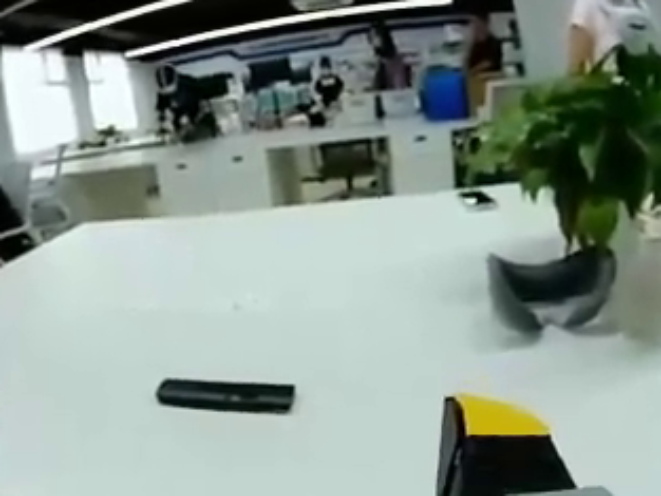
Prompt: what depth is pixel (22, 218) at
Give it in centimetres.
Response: The depth is 186.5 centimetres.

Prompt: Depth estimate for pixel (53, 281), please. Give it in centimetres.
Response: 79.8 centimetres.

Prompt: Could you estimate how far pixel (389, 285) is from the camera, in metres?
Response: Estimated at 0.692 metres.

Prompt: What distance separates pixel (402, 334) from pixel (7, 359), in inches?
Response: I'd say 21.7 inches.

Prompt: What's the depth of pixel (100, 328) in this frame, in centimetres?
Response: About 61.1 centimetres from the camera.

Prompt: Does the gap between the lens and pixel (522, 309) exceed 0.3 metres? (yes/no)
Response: yes

